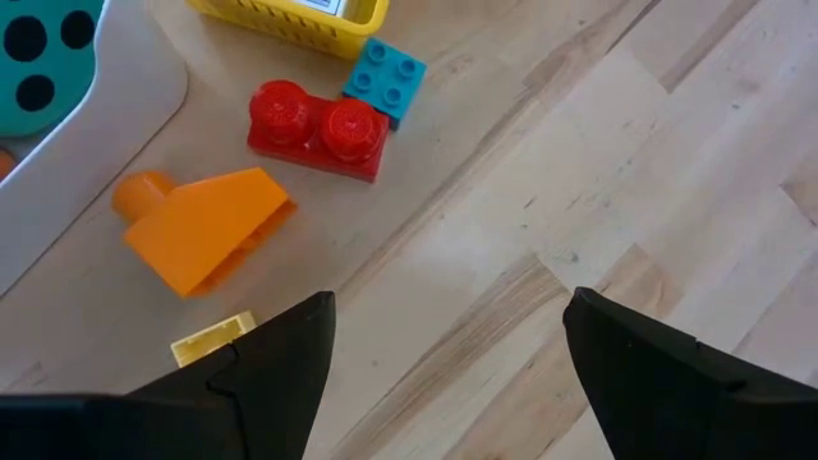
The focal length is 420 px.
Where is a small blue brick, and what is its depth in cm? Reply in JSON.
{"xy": [387, 72], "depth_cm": 20.2}
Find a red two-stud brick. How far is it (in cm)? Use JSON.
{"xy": [320, 133], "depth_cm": 18.6}
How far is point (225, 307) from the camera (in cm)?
20.6
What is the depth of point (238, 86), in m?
0.213
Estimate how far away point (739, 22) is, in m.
0.251
